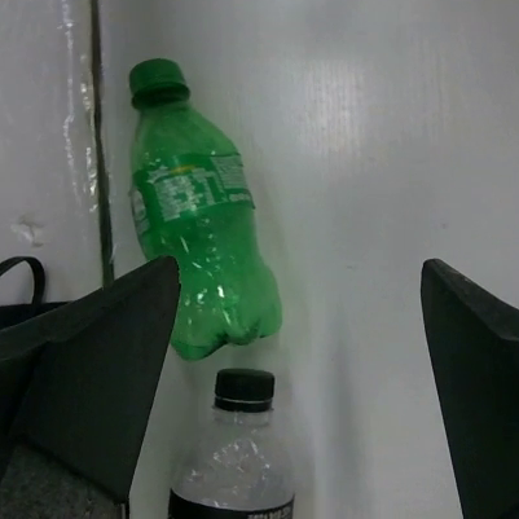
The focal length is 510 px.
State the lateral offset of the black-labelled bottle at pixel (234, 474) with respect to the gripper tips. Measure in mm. Left 34 millimeters
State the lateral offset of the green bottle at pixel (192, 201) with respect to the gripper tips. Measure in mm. Left 54 millimeters
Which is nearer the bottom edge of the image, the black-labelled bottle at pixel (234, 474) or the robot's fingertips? The black-labelled bottle at pixel (234, 474)
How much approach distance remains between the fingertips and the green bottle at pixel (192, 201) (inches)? About 3.0 inches
